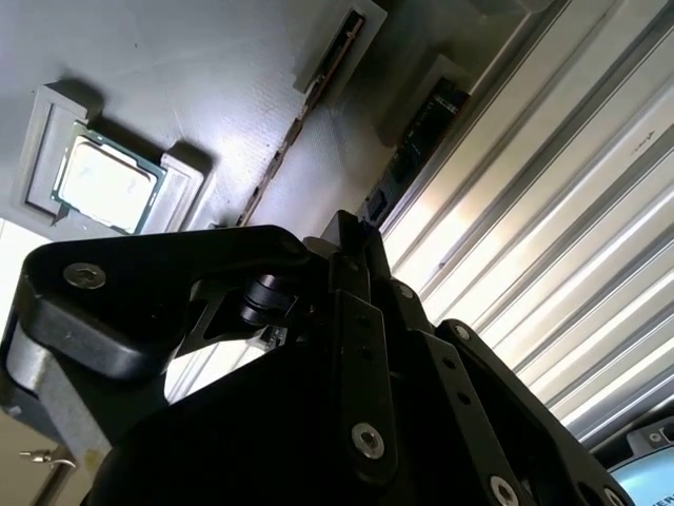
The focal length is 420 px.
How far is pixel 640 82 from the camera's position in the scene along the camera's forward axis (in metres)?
0.166

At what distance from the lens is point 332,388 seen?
0.229ft

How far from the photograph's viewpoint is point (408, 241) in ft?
0.661

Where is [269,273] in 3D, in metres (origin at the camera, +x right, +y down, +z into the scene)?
(-0.017, 0.005, 0.106)

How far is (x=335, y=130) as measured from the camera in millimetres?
167

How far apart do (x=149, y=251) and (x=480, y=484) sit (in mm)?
74

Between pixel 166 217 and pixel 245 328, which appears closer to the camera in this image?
pixel 245 328

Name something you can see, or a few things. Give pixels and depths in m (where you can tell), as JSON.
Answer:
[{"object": "darker ram", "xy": [421, 120]}, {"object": "thin ram", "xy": [290, 137], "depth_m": 0.165}, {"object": "chip", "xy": [105, 187], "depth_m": 0.166}]

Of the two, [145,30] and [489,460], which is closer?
[489,460]

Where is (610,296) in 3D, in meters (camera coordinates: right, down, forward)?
(0.144, 0.023, 0.217)

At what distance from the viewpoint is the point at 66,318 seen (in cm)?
6.6

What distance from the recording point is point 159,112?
0.536 ft

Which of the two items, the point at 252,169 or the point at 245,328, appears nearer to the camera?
the point at 245,328

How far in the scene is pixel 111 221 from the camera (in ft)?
0.568

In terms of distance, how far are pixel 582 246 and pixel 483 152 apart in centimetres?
7.3

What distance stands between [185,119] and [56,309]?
117 mm

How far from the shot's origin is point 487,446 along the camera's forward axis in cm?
6.9

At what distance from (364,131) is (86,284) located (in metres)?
0.122
